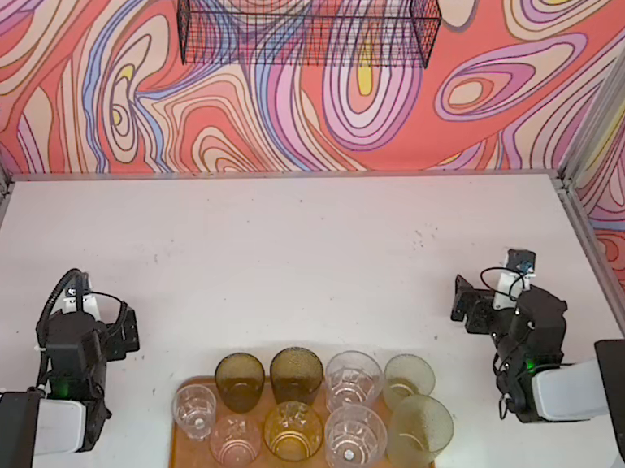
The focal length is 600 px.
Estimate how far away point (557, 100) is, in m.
1.138
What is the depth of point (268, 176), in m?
1.262
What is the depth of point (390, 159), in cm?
124.2
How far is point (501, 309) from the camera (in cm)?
87.1
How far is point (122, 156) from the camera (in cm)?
123.2
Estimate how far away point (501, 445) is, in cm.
89.0
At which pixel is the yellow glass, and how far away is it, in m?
(293, 432), 0.879 m
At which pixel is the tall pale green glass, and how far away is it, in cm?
(419, 429), 87.6 cm
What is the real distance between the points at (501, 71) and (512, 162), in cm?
24.9
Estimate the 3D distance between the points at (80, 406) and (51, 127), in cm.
67.0
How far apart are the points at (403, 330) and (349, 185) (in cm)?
36.9
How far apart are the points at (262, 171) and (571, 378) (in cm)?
75.8
